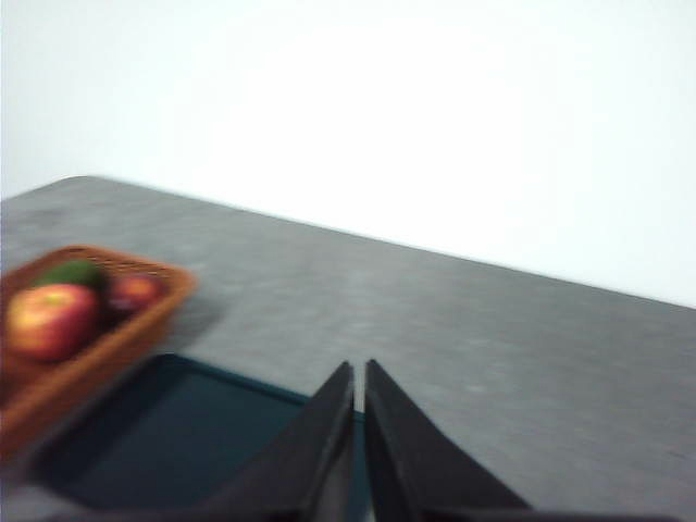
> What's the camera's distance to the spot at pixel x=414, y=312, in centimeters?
~61.7 centimeters
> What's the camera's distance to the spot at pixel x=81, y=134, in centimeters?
~91.9 centimeters
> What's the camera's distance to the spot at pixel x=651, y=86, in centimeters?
~57.1 centimeters
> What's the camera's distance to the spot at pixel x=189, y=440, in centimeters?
~42.5 centimeters
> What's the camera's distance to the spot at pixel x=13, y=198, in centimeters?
~85.4 centimeters
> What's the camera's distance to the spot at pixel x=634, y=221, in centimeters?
~64.2 centimeters
